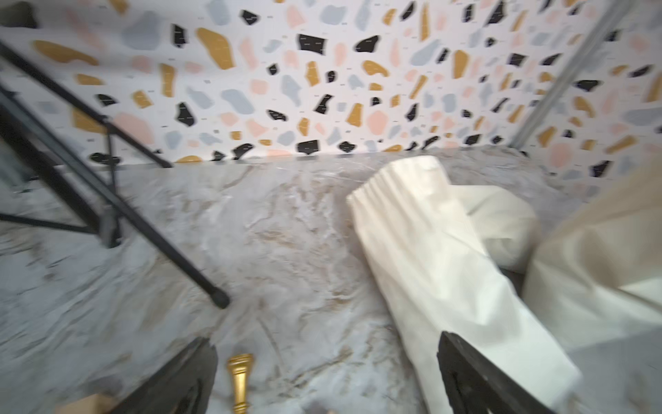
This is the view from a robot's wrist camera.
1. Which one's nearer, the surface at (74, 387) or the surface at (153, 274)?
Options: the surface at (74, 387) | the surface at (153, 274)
the surface at (74, 387)
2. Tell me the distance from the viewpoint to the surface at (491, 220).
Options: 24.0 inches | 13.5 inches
13.5 inches
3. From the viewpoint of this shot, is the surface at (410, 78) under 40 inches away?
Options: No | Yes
Yes
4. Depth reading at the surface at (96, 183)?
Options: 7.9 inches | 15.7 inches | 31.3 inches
7.9 inches
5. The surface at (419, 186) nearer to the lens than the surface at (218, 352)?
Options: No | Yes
No
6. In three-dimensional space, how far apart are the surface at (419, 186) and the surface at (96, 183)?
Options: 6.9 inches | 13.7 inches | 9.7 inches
13.7 inches
